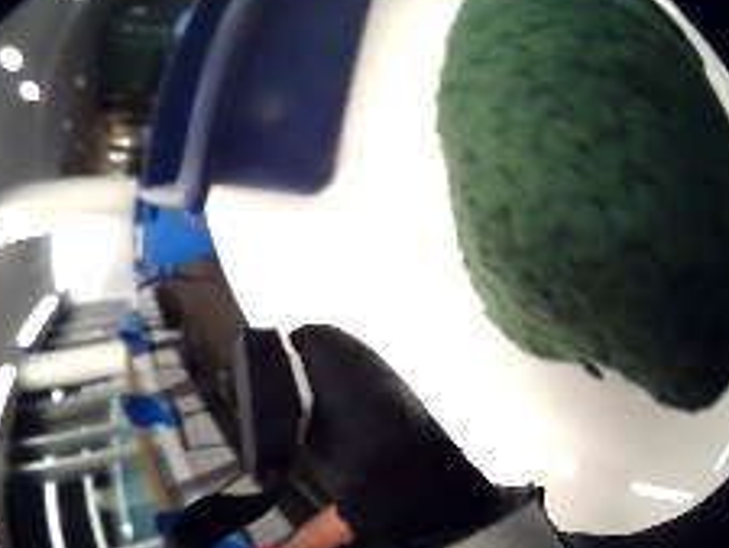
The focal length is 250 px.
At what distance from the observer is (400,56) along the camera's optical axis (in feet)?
0.47

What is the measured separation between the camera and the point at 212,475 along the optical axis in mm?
1096

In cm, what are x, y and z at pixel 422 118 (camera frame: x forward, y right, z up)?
(14.3, 4.0, 9.6)

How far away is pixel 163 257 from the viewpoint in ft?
1.90

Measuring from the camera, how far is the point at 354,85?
0.540 ft

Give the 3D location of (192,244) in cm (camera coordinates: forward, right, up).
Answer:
(59.8, -47.8, 8.5)

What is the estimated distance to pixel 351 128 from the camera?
0.17m

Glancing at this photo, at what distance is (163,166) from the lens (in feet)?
0.70

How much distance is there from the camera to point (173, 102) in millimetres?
195

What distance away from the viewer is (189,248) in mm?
596

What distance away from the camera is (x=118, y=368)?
6.984 ft

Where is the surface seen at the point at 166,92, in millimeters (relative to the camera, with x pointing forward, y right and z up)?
(185, -211, 212)
